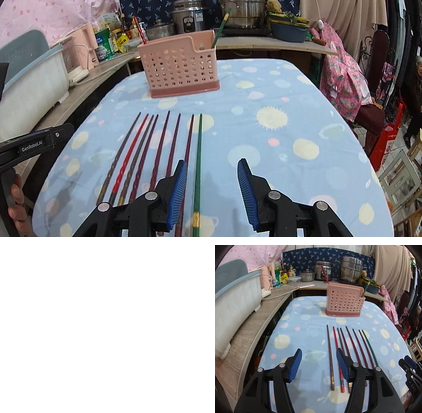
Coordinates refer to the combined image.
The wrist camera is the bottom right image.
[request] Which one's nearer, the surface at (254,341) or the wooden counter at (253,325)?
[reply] the surface at (254,341)
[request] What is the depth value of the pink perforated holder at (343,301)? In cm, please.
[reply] about 32.1 centimetres
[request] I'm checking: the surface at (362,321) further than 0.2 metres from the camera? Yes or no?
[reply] yes
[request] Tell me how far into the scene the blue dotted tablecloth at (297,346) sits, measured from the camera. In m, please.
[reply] about 0.249 metres
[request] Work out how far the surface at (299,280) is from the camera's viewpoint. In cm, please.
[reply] about 71.5 centimetres
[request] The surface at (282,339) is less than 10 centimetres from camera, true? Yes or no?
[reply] no
